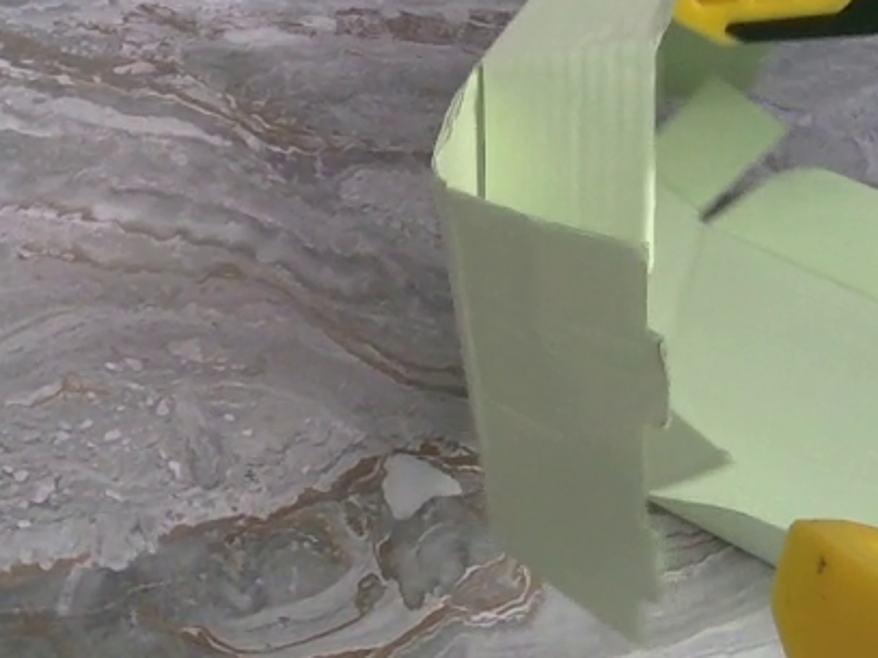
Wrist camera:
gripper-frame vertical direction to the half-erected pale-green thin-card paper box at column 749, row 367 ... down
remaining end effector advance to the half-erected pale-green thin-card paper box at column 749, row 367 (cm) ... 17.0
